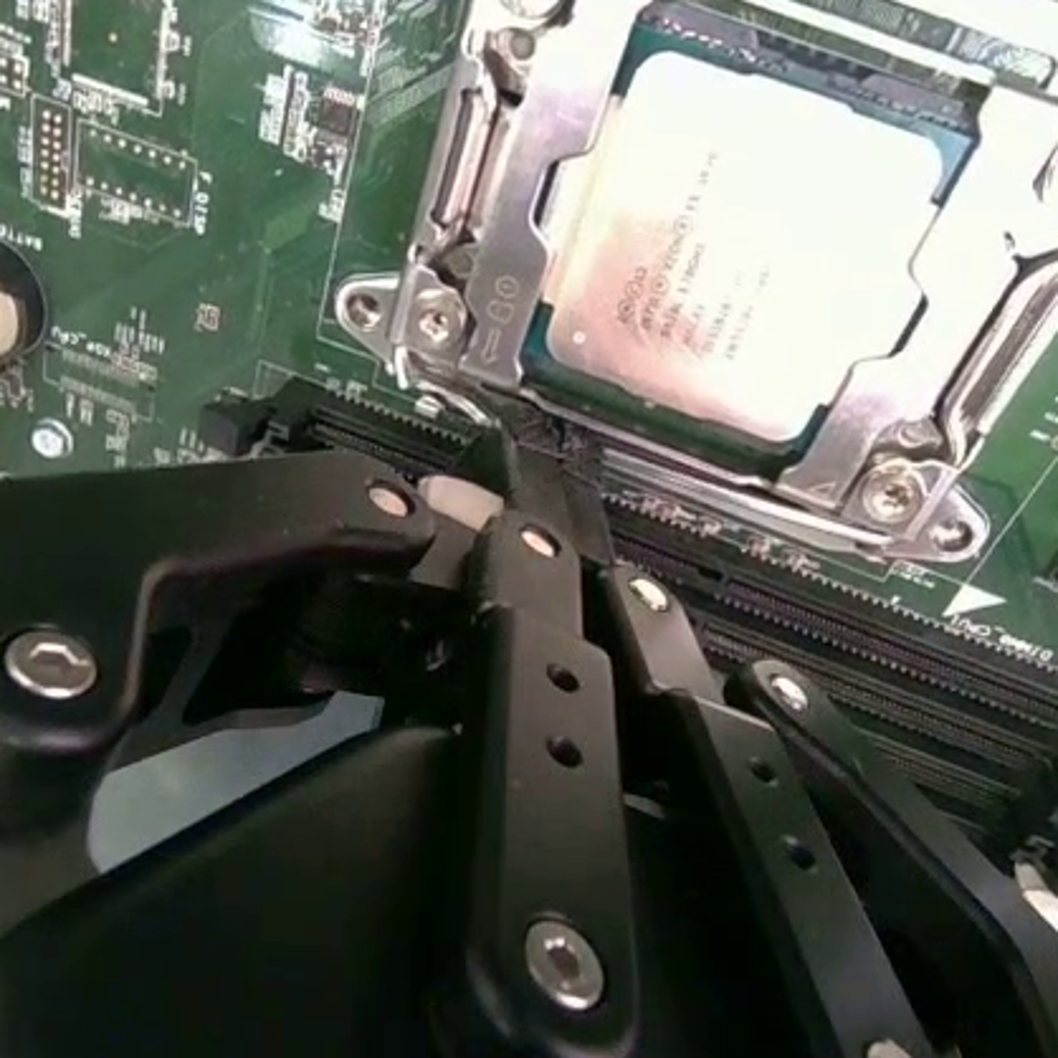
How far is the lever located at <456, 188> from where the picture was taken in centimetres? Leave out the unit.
13.5

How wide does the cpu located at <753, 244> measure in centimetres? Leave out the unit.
4.4

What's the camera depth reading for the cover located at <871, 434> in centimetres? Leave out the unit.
13.7

